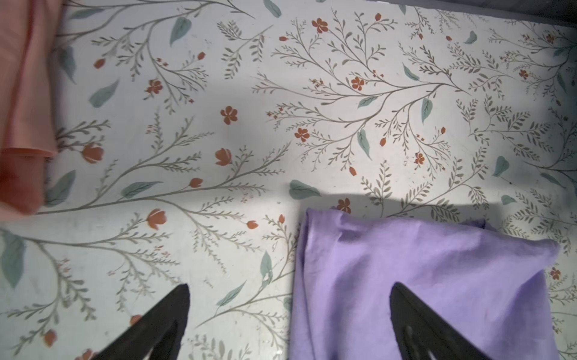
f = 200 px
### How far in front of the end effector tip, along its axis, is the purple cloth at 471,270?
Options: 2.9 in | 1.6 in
2.9 in

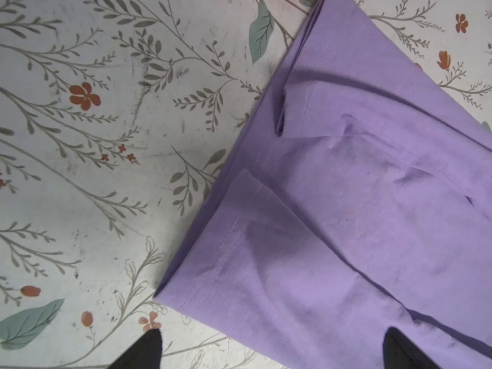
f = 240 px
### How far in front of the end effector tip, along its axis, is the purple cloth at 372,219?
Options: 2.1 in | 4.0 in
4.0 in

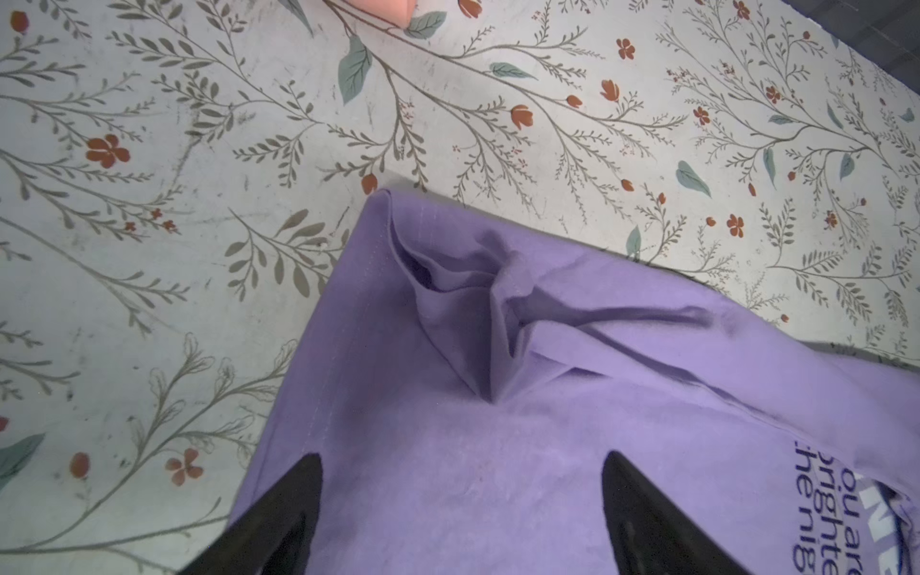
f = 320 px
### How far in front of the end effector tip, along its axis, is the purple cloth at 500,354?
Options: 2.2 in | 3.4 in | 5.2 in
2.2 in

